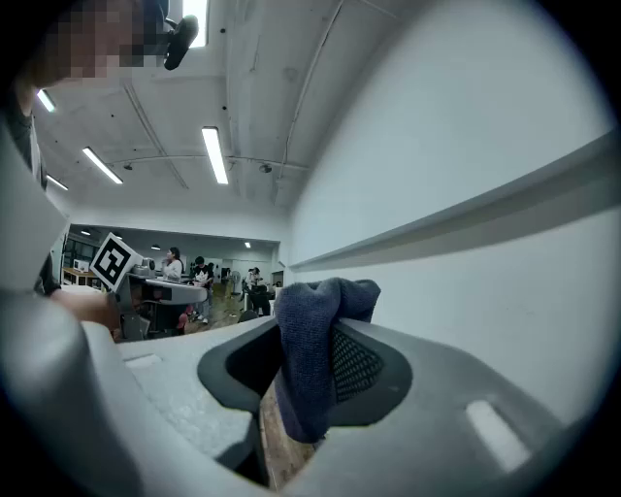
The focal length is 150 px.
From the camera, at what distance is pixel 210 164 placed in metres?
2.409

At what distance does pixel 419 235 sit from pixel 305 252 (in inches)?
62.96

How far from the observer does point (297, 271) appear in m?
3.089

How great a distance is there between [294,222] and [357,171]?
210.1 cm

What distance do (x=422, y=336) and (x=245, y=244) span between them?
5460 mm

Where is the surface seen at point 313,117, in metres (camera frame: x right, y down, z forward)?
(0.073, -1.608, 1.497)

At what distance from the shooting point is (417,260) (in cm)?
70.5

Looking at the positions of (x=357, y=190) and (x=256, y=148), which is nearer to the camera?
(x=357, y=190)

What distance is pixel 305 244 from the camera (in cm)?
218.1

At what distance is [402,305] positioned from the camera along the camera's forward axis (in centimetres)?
76.6

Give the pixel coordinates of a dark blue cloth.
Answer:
(310, 359)

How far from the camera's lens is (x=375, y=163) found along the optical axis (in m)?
0.840

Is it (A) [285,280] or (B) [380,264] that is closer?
(B) [380,264]

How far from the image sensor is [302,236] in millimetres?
2374

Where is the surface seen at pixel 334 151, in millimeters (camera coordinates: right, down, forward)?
(286, -1029, 1432)

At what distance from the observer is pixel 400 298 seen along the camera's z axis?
31.01 inches

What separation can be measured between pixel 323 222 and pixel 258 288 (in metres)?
1.985
